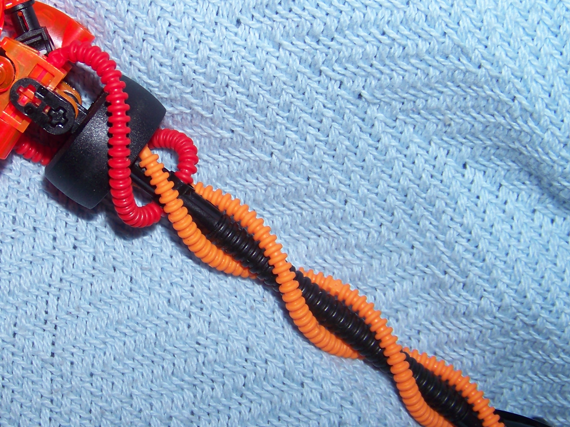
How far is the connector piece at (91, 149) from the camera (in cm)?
23.4
